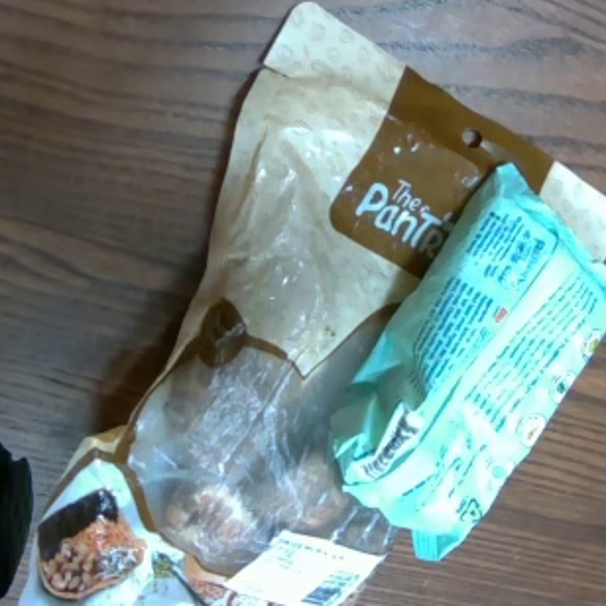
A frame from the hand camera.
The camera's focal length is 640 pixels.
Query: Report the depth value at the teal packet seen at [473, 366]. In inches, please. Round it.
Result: 8 inches
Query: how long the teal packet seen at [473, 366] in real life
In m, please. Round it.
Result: 0.12 metres
